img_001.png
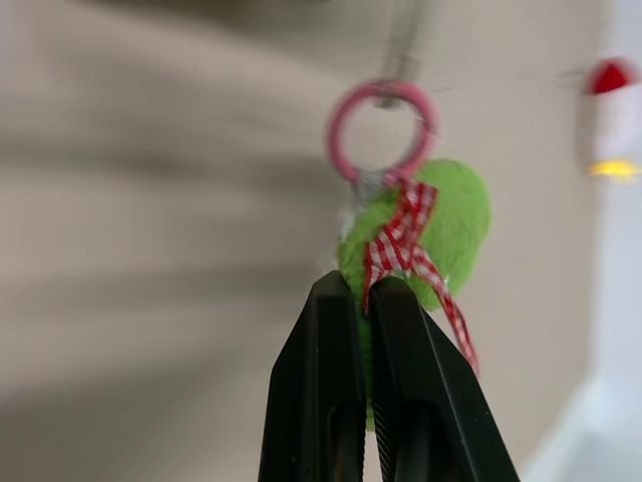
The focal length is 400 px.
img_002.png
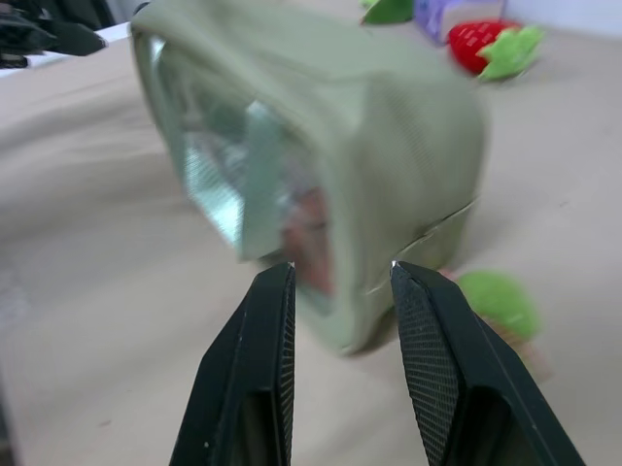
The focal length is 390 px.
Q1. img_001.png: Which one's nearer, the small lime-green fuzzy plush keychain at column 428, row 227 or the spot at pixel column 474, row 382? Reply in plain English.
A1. the spot at pixel column 474, row 382

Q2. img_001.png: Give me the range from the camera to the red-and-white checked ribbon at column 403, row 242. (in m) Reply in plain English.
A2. I'd say 0.094 metres.

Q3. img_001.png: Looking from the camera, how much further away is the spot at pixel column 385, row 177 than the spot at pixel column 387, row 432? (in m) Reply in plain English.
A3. 0.031 metres farther.

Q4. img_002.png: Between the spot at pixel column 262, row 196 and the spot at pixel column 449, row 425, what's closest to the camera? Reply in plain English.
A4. Going with the spot at pixel column 449, row 425.

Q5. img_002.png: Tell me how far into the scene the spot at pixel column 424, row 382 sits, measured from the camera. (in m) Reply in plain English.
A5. 0.074 metres.

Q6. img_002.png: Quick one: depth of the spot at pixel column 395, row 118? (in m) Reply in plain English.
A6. I'd estimate 0.153 metres.

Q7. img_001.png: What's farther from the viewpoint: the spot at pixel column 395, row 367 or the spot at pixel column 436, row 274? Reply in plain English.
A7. The spot at pixel column 436, row 274, I'd say.

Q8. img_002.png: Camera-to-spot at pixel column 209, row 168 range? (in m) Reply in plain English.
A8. I'd estimate 0.256 metres.

